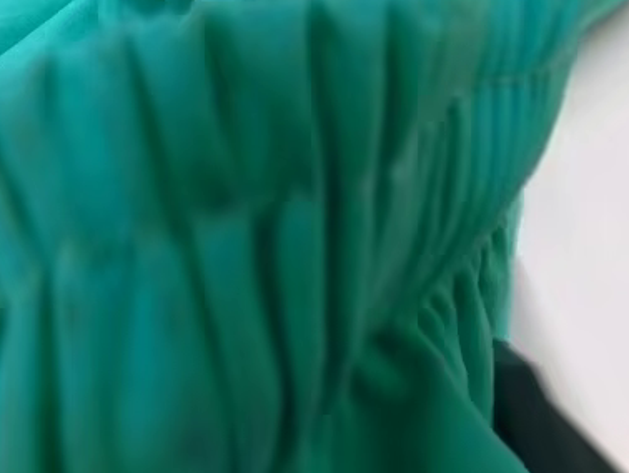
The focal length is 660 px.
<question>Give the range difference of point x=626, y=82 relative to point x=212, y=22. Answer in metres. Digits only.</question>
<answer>0.152</answer>
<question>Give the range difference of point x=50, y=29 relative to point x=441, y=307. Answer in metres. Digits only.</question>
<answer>0.080</answer>
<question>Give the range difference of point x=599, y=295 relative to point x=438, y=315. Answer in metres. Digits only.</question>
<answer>0.124</answer>
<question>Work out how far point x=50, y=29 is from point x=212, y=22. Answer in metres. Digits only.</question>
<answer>0.104</answer>
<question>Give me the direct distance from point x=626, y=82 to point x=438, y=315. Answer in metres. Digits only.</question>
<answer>0.180</answer>
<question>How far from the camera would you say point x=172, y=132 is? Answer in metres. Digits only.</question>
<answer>0.067</answer>
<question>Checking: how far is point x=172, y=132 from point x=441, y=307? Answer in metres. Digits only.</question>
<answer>0.034</answer>
